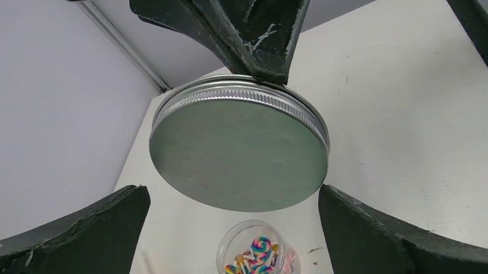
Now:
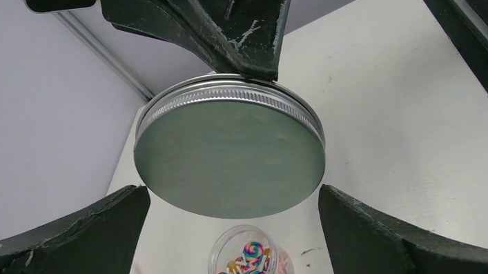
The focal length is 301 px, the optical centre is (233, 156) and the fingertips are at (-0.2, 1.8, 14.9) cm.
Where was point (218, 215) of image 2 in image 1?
[227, 207]
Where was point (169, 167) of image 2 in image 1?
[181, 158]
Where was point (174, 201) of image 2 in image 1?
[185, 191]
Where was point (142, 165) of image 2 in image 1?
[156, 154]
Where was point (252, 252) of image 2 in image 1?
[260, 247]
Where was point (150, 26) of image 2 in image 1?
[173, 21]
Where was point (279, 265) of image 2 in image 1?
[286, 261]
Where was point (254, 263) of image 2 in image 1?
[262, 258]
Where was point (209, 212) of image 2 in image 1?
[218, 204]
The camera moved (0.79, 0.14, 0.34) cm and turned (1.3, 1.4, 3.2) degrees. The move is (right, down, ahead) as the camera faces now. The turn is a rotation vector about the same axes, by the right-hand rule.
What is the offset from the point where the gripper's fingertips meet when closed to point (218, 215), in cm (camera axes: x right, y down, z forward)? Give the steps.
In image 1: (227, 207)
Lens distortion: small
With the camera's turn undone = (227, 207) rotated by (-1.3, -1.4, -3.2) degrees = (223, 215)
Disparity in x = 223 - 218 = 5 px, too small to triangulate
Depth ≈ 16.1 cm
Right of the camera = (x - centre x) · depth / focal length = (218 - 233) · 16.1 / 301 = -0.8 cm
Down from the camera = (y - centre y) · depth / focal length = (215 - 156) · 16.1 / 301 = 3.2 cm
From the fingertips = (right, down, depth) - fingertips = (-0.8, 3.2, 16.1) - (-0.2, 1.8, 14.9) = (-0.6, 1.4, 1.2) cm
Would the fingertips close on that exact spot? maybe
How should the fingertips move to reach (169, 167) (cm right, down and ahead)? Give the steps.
In image 1: (181, 158)
Lens distortion: small
With the camera's turn undone = (181, 158) rotated by (-1.3, -1.4, -3.2) degrees = (174, 168)
Disparity in x = 174 - 169 = 5 px, too small to triangulate
Depth ≈ 13.2 cm
Right of the camera = (x - centre x) · depth / focal length = (169 - 233) · 13.2 / 301 = -2.8 cm
Down from the camera = (y - centre y) · depth / focal length = (167 - 156) · 13.2 / 301 = 0.5 cm
From the fingertips = (right, down, depth) - fingertips = (-2.8, 0.5, 13.2) - (-0.2, 1.8, 14.9) = (-2.6, -1.3, -1.7) cm
Would the fingertips close on that exact spot? no
